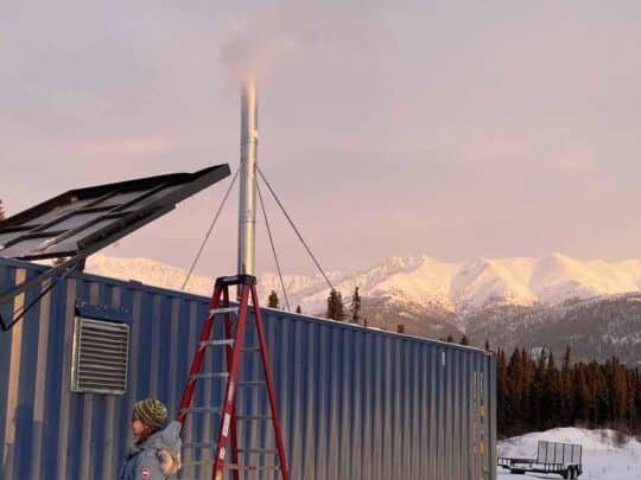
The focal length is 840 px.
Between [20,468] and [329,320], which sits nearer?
[20,468]

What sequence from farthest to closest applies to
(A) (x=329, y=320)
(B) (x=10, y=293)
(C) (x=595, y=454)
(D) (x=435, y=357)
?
(C) (x=595, y=454), (D) (x=435, y=357), (A) (x=329, y=320), (B) (x=10, y=293)

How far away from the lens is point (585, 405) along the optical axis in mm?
65145

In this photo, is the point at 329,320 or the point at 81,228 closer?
the point at 81,228

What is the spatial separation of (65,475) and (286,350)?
3120 mm

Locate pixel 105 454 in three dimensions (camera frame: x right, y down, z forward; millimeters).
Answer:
(-1856, 1851, 7007)

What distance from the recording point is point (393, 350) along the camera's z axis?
1091 centimetres

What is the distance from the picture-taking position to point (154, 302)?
7.71m

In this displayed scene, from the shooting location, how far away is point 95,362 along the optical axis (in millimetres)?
6998

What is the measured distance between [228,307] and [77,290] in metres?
1.33

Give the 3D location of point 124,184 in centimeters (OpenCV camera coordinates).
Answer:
(-183, -52, 778)

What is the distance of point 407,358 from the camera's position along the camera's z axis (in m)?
11.2

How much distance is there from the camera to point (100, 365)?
23.1 ft

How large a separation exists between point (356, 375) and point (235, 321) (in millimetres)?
2889

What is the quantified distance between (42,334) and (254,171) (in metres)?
2.36

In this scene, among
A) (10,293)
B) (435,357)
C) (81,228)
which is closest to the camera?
(10,293)

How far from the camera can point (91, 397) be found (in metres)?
6.99

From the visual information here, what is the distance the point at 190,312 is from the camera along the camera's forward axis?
8.08m

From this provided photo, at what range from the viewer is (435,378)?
11735 millimetres

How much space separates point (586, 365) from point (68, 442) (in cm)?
7370

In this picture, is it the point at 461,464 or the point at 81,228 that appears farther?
the point at 461,464

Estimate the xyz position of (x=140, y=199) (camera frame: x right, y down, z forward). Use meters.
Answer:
(-1.51, -0.34, 7.02)

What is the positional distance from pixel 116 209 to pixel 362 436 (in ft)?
15.2
